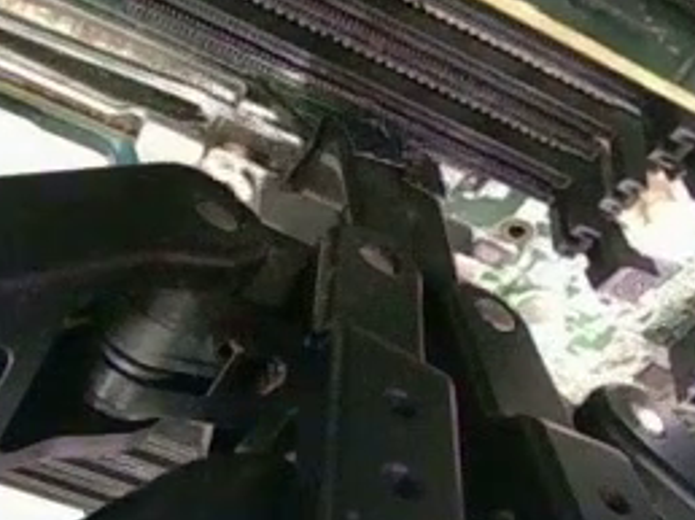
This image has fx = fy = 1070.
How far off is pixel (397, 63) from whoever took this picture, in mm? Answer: 145 millimetres
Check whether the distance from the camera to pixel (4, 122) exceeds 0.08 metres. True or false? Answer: true
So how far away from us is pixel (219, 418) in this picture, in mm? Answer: 111 millimetres
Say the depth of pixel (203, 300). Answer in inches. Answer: 4.2 inches
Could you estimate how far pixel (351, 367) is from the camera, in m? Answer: 0.093 metres
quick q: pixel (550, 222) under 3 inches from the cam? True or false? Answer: false
